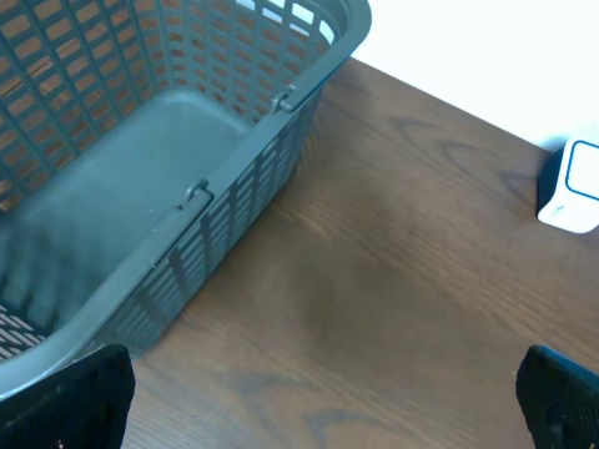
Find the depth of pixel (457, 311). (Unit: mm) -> about 532 millimetres
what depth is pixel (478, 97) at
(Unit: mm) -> about 670 millimetres
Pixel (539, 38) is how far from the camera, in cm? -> about 54.9 centimetres
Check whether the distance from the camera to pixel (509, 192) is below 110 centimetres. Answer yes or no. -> yes
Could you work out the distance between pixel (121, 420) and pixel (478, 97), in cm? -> about 72.0 centimetres
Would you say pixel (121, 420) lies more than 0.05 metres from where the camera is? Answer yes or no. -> yes
